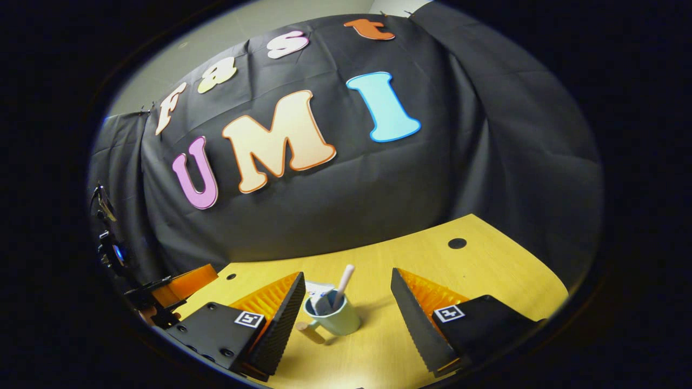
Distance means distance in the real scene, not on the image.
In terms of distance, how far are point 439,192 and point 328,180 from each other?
0.370m

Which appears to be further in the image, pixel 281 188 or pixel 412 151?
pixel 281 188

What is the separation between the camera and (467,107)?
0.436m

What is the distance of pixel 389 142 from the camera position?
1.628 feet

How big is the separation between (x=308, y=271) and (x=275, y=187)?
0.330 meters

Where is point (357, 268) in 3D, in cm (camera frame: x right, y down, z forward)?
(3.0, 21.8, 44.8)

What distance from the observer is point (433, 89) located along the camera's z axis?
0.434 meters

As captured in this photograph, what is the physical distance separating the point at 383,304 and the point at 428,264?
15.6cm

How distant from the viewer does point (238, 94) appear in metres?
0.467

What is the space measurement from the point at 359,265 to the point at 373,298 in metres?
0.152

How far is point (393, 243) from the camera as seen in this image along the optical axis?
51.9cm

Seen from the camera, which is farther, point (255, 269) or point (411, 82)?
point (255, 269)

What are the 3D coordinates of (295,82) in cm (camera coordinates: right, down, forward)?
(-18.4, -47.8, 47.3)

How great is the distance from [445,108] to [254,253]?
958 millimetres

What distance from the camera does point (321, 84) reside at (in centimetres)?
47.5

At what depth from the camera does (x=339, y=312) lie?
205 millimetres

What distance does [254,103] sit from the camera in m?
0.482

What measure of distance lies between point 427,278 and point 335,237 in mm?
344

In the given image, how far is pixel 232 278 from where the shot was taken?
0.514 m

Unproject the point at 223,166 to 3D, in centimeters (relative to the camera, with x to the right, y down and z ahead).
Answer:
(-46.0, -14.1, 52.0)

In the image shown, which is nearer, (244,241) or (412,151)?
(412,151)
